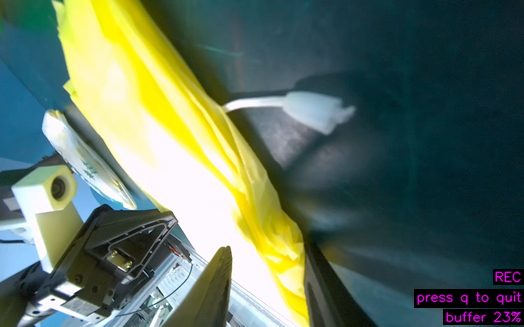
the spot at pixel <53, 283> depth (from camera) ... 15.5 cm
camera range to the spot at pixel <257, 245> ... 9.0 cm
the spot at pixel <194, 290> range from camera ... 6.5 cm
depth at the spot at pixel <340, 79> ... 4.8 cm
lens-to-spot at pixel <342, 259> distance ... 9.1 cm
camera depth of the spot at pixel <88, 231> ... 17.9 cm
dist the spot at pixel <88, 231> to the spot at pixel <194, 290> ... 18.6 cm
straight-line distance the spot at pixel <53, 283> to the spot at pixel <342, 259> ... 23.1 cm
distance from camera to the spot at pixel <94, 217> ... 19.2 cm
